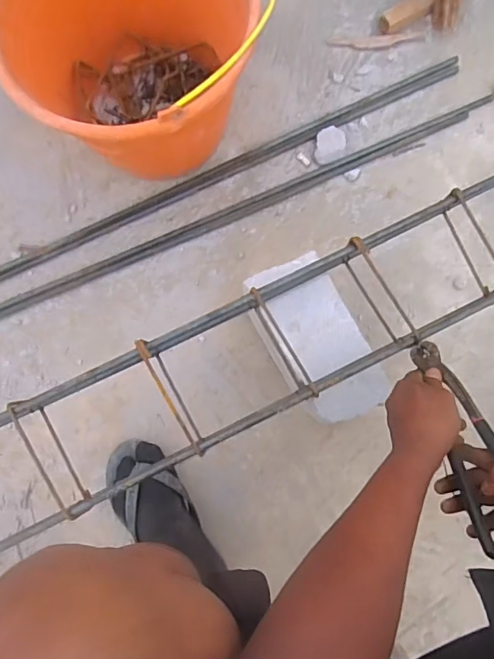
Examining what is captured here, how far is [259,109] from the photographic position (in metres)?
0.825

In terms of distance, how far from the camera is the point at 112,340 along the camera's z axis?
778 millimetres

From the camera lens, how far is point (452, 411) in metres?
0.468

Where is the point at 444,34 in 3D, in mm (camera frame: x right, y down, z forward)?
(337, -493, 847)

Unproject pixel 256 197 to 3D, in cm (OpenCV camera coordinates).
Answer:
(1.7, -20.8, 79.9)

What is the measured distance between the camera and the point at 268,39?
0.840 meters

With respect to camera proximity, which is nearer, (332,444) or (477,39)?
(332,444)

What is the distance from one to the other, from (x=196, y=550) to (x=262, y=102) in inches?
27.92

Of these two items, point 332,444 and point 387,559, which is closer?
point 387,559

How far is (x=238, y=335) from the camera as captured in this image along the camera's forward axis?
0.763 metres

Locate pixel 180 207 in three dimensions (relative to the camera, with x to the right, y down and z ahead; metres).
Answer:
(-0.103, -0.190, 0.795)

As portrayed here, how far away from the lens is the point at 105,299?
78.2 centimetres

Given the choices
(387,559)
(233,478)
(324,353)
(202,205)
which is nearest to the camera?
(387,559)

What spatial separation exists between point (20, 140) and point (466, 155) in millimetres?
720

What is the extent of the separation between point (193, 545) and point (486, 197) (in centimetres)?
73.4

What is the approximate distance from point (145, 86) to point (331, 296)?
46.2 cm

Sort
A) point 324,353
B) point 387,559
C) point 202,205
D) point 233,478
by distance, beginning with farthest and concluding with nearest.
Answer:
point 202,205 > point 233,478 > point 324,353 > point 387,559

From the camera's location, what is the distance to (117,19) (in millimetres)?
707

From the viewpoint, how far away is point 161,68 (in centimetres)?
81.9

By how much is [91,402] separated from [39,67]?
0.459 m

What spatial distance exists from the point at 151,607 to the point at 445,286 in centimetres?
68.2

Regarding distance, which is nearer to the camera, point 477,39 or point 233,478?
point 233,478

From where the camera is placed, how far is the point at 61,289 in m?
0.782
